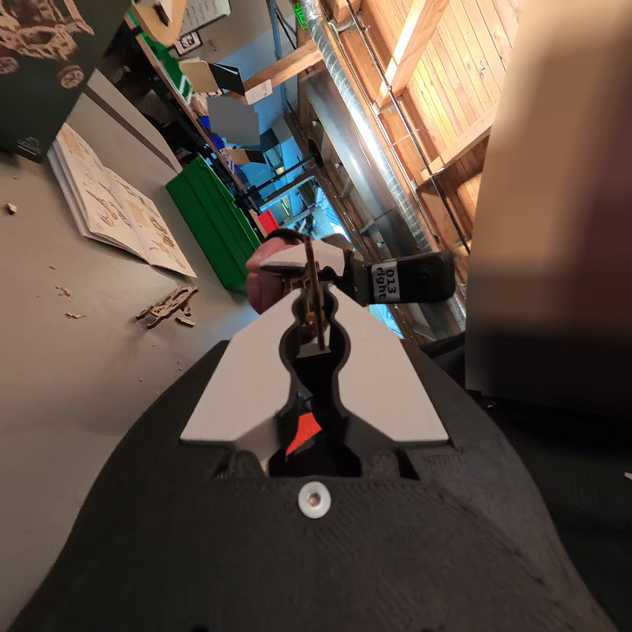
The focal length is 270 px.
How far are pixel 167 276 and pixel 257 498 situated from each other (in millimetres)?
379

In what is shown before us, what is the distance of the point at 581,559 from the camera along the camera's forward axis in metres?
0.171

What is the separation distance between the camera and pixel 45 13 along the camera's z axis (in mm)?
183

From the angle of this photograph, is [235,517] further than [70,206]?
No

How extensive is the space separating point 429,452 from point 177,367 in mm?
273

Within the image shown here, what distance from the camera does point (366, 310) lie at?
111 mm

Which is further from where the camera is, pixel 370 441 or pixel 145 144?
pixel 145 144

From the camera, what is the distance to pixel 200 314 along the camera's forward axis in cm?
39.2

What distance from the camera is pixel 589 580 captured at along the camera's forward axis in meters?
0.162

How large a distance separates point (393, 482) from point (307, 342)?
4.58 inches

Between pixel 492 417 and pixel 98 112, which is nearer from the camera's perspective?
pixel 492 417

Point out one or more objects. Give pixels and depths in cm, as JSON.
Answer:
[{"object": "green bin", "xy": [212, 219], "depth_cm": 57.0}, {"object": "open instruction booklet", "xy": [119, 212], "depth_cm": 32.0}, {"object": "loose wooden sub-assembly", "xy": [167, 306], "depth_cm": 28.0}]

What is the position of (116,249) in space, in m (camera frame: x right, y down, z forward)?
(-0.217, -0.073, 0.289)

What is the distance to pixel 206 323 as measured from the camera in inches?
15.62

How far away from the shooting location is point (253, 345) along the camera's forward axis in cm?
9.2

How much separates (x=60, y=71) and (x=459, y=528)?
358 mm

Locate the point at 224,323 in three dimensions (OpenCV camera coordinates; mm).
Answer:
(-160, 14, 464)

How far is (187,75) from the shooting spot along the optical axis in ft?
7.357
